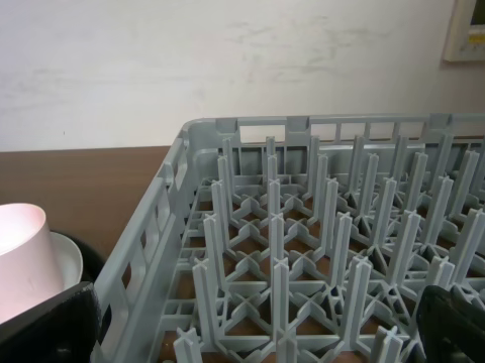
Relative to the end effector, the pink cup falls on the left.
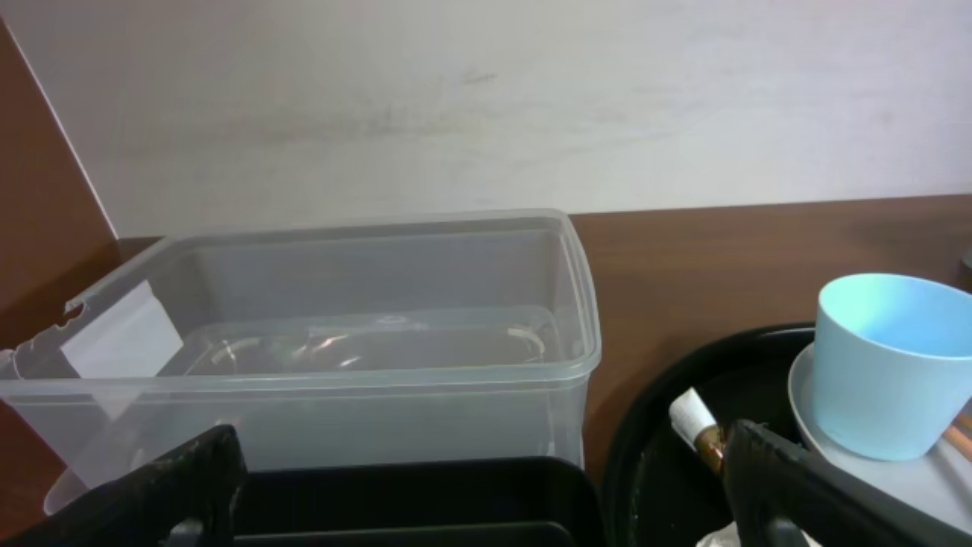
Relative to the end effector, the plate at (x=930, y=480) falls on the right.
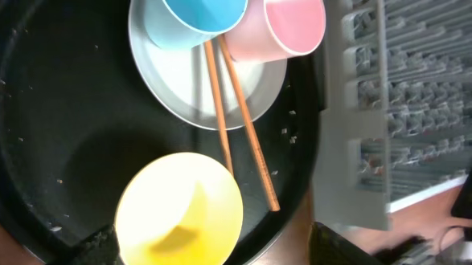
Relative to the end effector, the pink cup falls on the right.
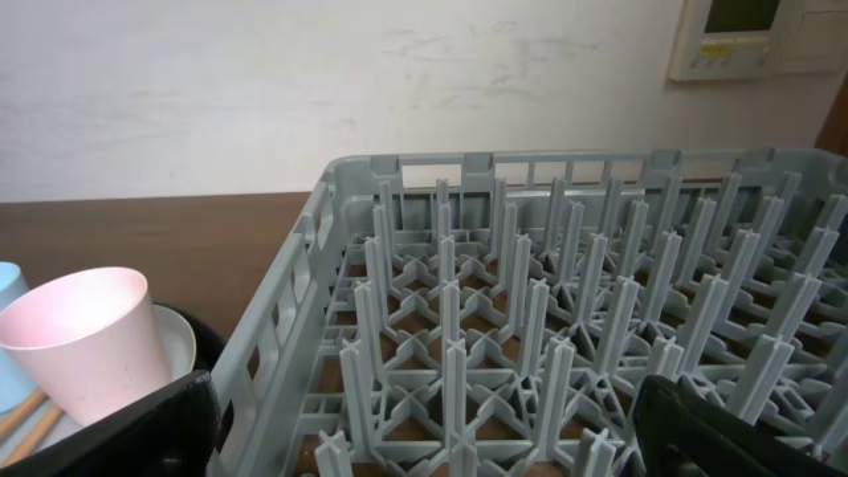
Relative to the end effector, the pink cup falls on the left.
